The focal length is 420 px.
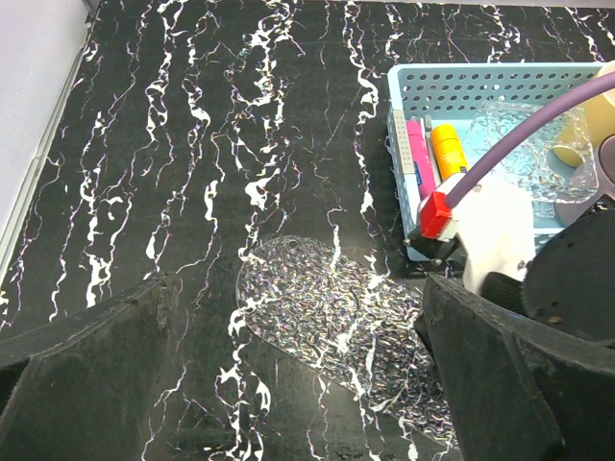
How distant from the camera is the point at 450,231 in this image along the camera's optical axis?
0.21 meters

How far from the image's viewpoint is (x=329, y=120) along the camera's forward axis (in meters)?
0.53

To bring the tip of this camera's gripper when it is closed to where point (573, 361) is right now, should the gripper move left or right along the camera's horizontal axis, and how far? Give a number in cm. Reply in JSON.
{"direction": "right", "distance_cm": 5.0}

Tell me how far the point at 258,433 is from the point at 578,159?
407 mm

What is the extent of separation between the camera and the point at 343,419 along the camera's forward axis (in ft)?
1.22

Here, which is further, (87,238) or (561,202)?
(87,238)

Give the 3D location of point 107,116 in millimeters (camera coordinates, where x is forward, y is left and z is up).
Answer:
(525, 254, 145)

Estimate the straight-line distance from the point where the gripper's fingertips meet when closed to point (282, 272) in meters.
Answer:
0.29

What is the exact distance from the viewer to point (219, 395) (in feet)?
1.24

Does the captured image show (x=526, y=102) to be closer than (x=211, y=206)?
No

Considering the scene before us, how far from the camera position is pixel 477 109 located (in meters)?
0.51

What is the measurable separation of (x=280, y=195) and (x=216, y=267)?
10.9 cm

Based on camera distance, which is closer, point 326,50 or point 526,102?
point 526,102

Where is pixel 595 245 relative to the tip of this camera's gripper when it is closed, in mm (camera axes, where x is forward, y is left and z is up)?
(0, -107, 14)

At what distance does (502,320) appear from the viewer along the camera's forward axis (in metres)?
0.10

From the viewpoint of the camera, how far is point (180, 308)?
0.41m

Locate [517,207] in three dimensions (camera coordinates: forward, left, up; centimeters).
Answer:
(22.1, -11.2, 1.2)

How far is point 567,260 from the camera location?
15.5 cm

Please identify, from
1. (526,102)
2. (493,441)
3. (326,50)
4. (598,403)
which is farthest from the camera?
(326,50)

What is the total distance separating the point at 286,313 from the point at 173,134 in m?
0.27

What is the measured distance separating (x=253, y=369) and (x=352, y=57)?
431 mm

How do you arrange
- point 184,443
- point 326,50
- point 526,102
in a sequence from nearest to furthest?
point 184,443
point 526,102
point 326,50

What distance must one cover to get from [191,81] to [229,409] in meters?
0.41

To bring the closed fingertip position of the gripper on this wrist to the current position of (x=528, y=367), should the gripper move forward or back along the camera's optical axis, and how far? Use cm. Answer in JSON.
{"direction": "back", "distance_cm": 6.8}

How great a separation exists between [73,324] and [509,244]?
0.662 ft

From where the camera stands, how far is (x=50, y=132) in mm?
526

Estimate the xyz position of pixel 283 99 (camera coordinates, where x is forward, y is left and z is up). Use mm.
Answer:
(542, 31, 170)
